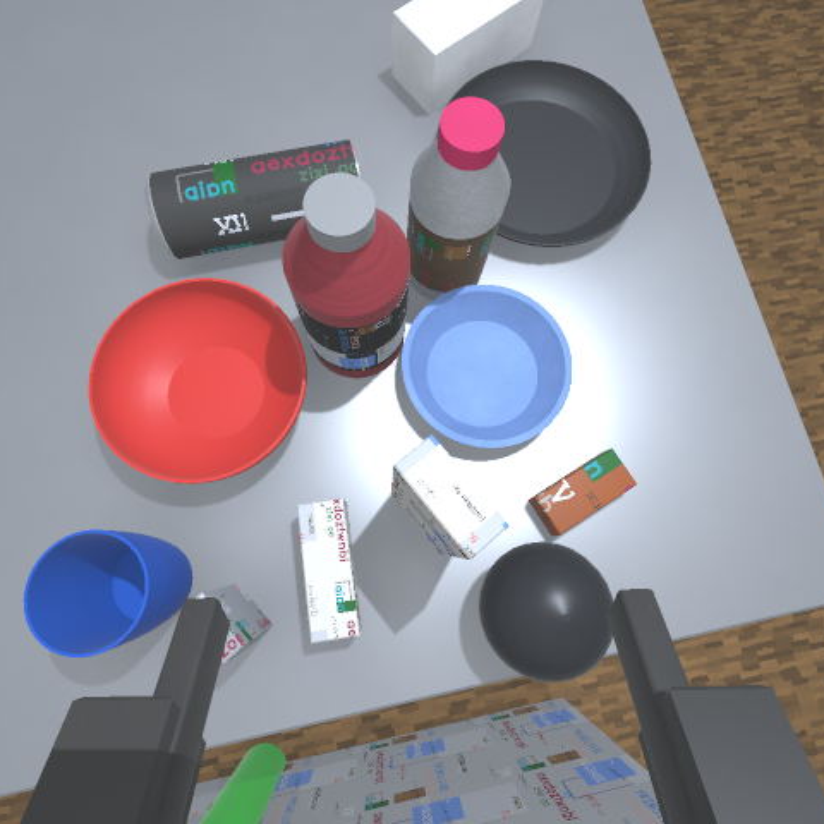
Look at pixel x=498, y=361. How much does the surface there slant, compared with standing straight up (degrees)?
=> ~90 deg
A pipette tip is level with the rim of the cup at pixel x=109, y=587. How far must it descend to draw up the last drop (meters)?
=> ~0.071 m
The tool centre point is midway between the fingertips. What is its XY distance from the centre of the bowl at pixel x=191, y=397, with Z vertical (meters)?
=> ~0.159 m
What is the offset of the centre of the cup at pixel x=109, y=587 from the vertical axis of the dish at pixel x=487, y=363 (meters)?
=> ~0.240 m
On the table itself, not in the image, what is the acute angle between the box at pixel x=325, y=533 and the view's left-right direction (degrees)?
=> ~81 deg
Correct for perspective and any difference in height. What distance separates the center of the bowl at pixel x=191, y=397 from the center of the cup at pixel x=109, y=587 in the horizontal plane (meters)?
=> ~0.120 m
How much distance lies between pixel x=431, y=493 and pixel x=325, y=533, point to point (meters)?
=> ~0.109 m
